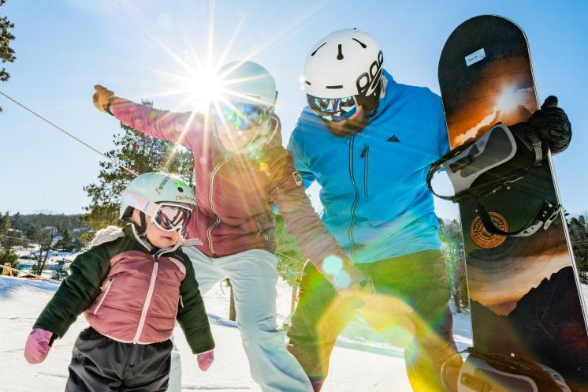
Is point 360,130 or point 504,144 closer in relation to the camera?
point 504,144

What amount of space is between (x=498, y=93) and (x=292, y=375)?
204cm

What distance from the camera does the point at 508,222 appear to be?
2.11 metres

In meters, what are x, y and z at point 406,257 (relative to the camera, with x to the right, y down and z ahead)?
(0.65, 0.35, 2.29)

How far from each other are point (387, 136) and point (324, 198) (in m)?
0.61

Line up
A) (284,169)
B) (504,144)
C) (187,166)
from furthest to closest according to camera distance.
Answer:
(187,166), (284,169), (504,144)

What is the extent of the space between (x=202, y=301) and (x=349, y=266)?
870 millimetres

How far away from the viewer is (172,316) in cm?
201

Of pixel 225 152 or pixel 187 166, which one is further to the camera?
pixel 187 166

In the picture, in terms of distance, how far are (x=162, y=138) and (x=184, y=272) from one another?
1116 mm

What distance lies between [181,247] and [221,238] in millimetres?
256

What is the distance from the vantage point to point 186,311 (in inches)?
84.9

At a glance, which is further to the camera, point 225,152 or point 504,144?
point 225,152

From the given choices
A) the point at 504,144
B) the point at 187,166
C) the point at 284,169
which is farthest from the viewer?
the point at 187,166

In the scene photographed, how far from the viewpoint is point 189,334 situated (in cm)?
216

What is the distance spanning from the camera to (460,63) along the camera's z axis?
2.68m

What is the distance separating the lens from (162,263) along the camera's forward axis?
206cm

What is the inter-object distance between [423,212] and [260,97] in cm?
123

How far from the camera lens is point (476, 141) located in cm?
203

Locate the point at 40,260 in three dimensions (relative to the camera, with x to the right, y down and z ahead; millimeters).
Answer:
(-37777, 9567, 55117)

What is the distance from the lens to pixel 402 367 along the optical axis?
6743mm

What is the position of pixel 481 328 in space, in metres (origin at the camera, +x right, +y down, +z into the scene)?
(1.01, 0.72, 2.17)

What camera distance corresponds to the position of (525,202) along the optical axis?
6.84ft
